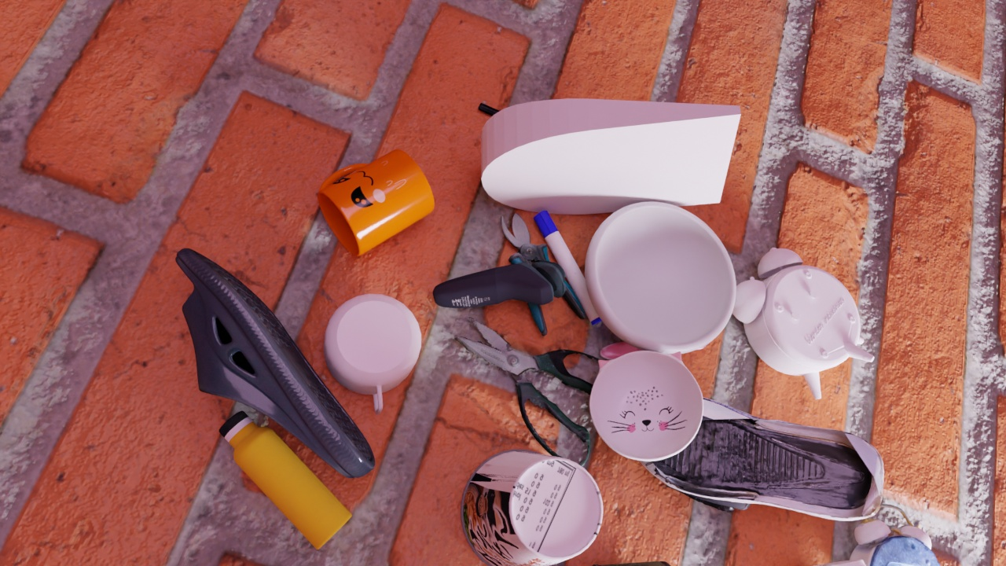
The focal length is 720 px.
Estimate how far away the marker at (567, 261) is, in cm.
82.6
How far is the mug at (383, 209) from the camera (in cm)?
77.3
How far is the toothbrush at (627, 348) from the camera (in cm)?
82.3
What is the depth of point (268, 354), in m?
0.635
